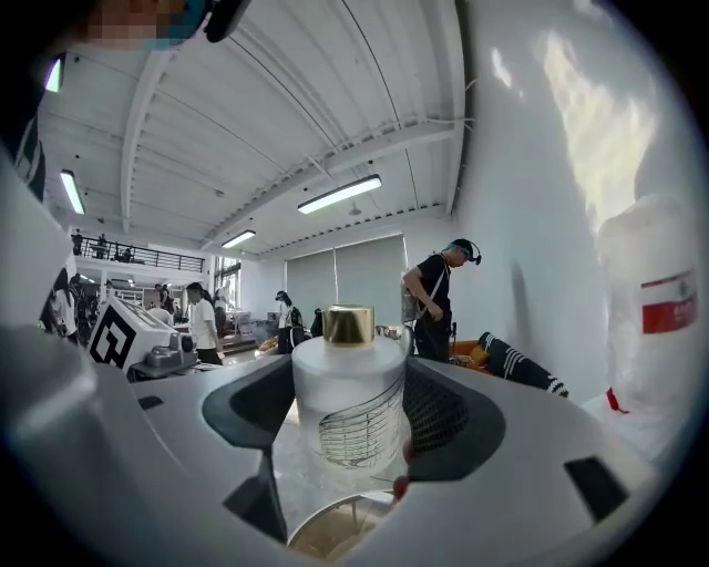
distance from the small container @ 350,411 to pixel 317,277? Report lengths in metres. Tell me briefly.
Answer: The straight-line distance between the small container @ 350,411 and pixel 317,277 is 4.32 m.
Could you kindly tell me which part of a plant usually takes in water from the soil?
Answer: The roots
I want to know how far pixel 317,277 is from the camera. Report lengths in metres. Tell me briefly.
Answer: The range from the camera to pixel 317,277 is 4.29 m.
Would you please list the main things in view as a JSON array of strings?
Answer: ["bottle", "gripper", "people", "ceiling lights", "railing", "windows", "white wall"]
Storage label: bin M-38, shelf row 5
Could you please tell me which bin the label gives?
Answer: Bin M-38
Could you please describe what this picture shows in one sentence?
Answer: A wide fisheye view from a gripper shows a frosted bottle held between its jaws, in a bright white room where several people are standing and working.
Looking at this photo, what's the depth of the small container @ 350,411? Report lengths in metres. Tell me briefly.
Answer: Measured from the camera, the small container @ 350,411 is 0.06 m away.
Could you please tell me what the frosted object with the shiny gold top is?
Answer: It is a frosted bottle with a gold cap.
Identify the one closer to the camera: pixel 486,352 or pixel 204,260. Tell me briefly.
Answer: From the camera's viewpoint, the closer of pixel 486,352 and pixel 204,260 is pixel 486,352.
